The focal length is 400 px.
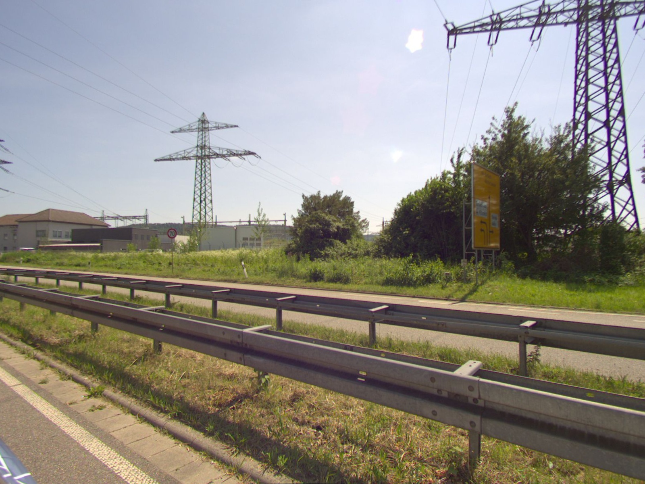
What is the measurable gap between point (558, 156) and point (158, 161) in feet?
201

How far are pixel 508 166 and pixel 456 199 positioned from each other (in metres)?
3.51

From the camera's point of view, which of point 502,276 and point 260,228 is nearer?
point 502,276

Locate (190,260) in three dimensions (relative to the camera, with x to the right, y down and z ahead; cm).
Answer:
(-1160, 159, 3505)

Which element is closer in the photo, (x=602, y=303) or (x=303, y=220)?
(x=602, y=303)

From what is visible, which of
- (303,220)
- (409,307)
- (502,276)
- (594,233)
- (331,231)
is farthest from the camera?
(303,220)

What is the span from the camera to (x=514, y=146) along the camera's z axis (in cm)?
2314

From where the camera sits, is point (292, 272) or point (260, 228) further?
point (260, 228)

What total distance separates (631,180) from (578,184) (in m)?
7.62

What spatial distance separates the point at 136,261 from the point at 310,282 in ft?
80.1

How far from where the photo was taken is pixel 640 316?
452 inches

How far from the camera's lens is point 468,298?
586 inches

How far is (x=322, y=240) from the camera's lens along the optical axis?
32.2m

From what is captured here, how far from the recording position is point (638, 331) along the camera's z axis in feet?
28.6

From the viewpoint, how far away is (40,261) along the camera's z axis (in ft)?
165

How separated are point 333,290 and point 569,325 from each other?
34.5 ft

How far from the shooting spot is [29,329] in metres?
6.79

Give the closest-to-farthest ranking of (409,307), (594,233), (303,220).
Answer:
(409,307), (594,233), (303,220)

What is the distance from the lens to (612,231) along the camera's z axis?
2035cm

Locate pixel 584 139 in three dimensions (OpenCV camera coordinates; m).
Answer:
(16.69, -6.35, 26.24)

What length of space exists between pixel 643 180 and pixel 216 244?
3785 centimetres

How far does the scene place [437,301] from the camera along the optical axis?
14.9 metres

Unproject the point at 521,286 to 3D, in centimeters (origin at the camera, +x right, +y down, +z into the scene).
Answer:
(783, 170, 1611)
